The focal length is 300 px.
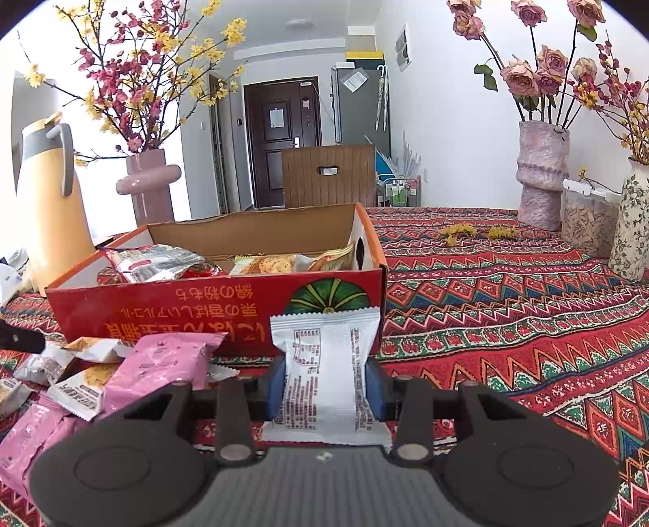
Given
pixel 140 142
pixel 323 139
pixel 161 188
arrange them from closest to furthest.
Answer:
1. pixel 140 142
2. pixel 161 188
3. pixel 323 139

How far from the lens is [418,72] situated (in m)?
1.554

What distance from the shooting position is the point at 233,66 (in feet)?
10.788

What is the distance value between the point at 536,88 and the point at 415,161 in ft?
5.905

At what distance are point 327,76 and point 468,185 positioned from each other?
145.80 inches

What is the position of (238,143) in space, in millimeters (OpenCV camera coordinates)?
(-1217, -2103, 3762)

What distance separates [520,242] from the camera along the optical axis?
44.9 centimetres

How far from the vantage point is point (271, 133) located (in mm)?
4289

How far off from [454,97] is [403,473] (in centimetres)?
161.4

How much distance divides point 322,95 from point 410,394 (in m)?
4.808

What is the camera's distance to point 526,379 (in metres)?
0.175

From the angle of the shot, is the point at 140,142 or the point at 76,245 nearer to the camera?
the point at 76,245

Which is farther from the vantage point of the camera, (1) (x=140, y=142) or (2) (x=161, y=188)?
(2) (x=161, y=188)

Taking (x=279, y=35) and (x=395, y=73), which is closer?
(x=395, y=73)

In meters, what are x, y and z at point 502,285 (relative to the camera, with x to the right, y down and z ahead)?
(0.202, -0.008, 0.303)

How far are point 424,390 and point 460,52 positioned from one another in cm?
154.4

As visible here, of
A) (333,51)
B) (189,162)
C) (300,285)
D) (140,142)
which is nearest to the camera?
(300,285)

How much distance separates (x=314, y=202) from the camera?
121.8 cm

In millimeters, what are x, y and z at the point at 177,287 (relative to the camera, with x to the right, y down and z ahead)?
(-104, -3, 195)

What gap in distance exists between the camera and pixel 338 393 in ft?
0.432

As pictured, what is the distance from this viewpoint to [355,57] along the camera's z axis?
2463mm

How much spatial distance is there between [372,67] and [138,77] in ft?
9.703

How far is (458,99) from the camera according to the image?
1.121m
